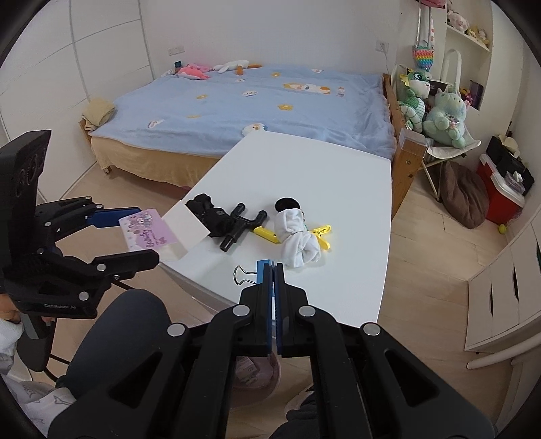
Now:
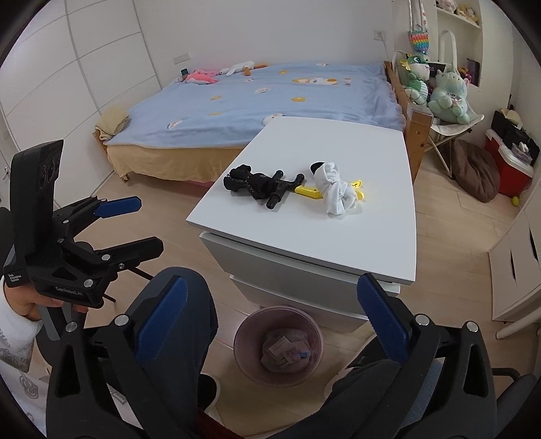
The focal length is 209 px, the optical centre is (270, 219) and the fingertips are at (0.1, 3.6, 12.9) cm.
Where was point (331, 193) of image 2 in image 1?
[289, 245]
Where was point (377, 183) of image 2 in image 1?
[349, 227]
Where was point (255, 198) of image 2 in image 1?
[210, 234]
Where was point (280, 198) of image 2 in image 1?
[236, 239]
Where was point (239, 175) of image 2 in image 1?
[196, 208]
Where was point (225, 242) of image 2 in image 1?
[173, 279]
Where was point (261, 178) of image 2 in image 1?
[217, 215]
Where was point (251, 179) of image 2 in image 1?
[206, 214]
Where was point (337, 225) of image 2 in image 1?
[294, 278]
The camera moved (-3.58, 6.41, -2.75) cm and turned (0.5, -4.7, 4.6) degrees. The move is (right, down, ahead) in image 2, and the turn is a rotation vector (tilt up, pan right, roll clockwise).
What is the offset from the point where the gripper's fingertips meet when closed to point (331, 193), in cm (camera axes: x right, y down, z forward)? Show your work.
Same point in image 1: (289, 245)
Lens distortion: small
With the camera's turn undone = (289, 245) rotated by (-0.5, 4.7, -4.6) degrees = (309, 245)
Disparity in y = 245 - 193 = 52 px
Pixels from centre = 245 - 219 = 26 px
Depth = (focal length * move down - pixels from centre * move ahead) / disparity = (209 * 6.41 - 26 * (-2.75)) / 52 = (1339.69 - (-71.5)) / 52 = 1411.19 / 52 = 27.1 cm
Right of the camera ~ 8.2 cm
Down from the camera ~ -3.5 cm
Offset = (right, down, depth) - fingertips = (8.2, -3.5, 27.1) - (0.1, 3.6, 12.9) = (8.1, -7.1, 14.2) cm
Between the fingers? no
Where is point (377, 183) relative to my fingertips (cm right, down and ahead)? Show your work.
Same point in image 1: (349, 227)
Lens distortion: too large to triangulate
Depth by eye ~ 30.8 cm
Right of the camera ~ 17.6 cm
Down from the camera ~ -5.9 cm
Offset = (right, down, depth) - fingertips = (17.6, -5.9, 30.8) - (0.1, 3.6, 12.9) = (17.5, -9.5, 17.9) cm
Between the fingers? no
